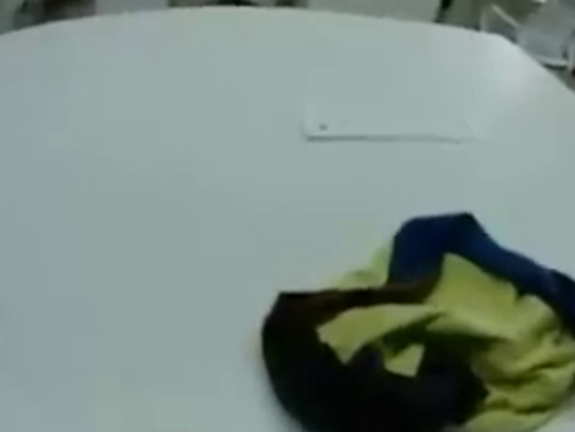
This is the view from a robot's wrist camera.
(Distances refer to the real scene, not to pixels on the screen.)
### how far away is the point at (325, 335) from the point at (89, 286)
22.2 cm

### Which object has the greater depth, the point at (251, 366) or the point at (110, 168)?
the point at (110, 168)

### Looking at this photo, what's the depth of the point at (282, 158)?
53.5 cm

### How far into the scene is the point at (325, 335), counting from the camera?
34.2 cm

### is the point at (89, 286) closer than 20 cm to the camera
nope

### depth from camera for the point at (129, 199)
46.1 cm

